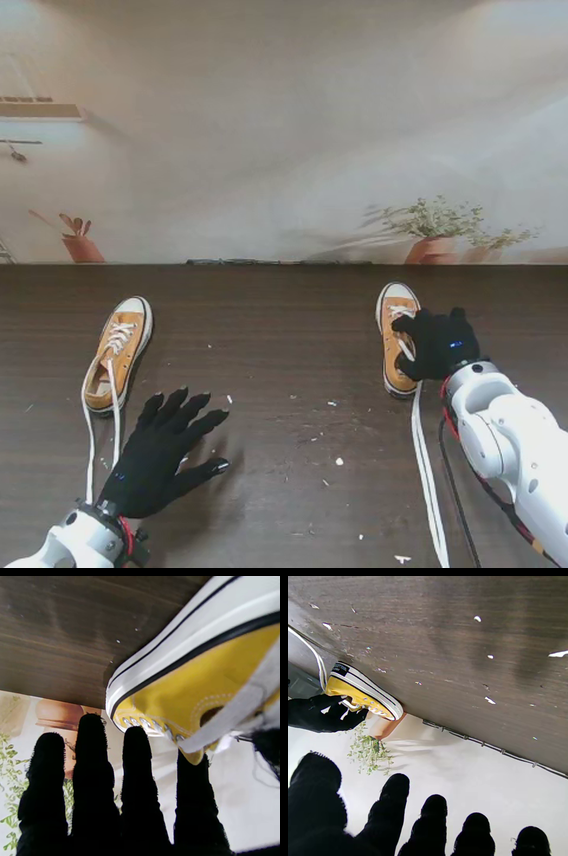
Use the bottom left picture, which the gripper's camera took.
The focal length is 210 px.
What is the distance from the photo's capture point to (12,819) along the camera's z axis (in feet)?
0.84

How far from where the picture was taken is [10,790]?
26.9cm

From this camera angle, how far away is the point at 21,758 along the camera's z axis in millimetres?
289
